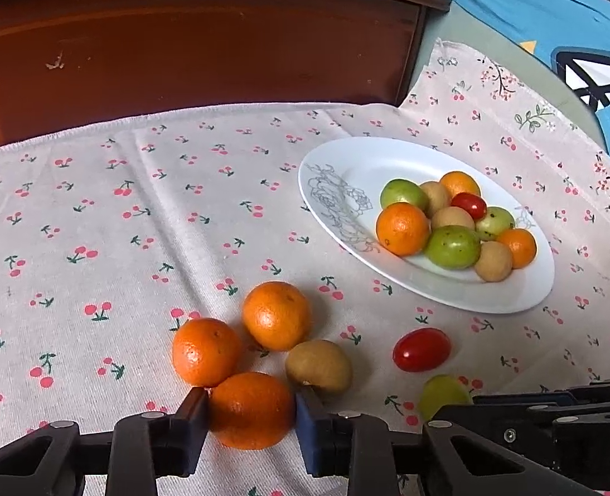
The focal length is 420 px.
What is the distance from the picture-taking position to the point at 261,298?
0.182m

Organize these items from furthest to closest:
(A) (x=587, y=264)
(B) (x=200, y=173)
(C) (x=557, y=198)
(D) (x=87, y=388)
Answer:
1. (C) (x=557, y=198)
2. (A) (x=587, y=264)
3. (B) (x=200, y=173)
4. (D) (x=87, y=388)

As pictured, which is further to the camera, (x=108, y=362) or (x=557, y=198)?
(x=557, y=198)

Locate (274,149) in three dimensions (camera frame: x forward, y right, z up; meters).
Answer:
(0.336, -0.024, 0.081)

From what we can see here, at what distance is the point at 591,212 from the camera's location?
320 mm

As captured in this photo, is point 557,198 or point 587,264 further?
point 557,198

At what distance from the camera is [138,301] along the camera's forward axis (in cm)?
19.4

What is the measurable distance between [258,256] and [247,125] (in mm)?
172

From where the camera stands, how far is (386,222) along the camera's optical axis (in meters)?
0.241

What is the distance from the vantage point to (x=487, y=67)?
377mm

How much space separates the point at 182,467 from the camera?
9.5 centimetres

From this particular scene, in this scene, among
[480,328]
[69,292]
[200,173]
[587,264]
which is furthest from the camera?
[587,264]

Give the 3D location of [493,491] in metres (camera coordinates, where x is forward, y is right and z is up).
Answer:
(0.062, 0.036, -0.043)

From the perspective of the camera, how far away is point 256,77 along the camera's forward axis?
0.369 meters

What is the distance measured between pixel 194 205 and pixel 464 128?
0.312 metres

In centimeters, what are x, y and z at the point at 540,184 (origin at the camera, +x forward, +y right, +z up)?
(36.2, 23.4, 6.7)

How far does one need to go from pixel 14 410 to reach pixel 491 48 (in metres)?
0.487

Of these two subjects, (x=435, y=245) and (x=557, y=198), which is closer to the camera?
(x=435, y=245)

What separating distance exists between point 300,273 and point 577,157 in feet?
0.952

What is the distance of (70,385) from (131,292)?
6.0cm

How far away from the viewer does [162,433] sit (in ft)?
0.312

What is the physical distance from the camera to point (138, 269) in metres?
0.209

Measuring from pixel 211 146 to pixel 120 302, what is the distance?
16.9 cm
